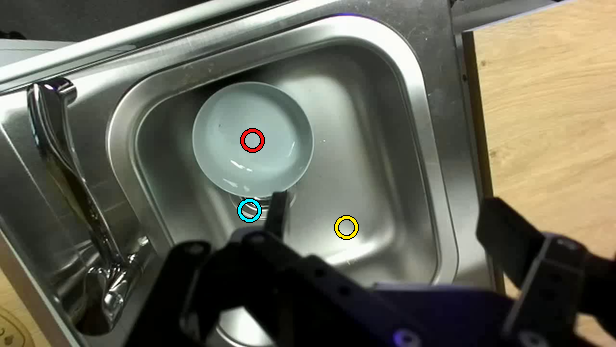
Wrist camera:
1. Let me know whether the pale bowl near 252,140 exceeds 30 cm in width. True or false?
False.
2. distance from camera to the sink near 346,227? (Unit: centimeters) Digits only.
64.1
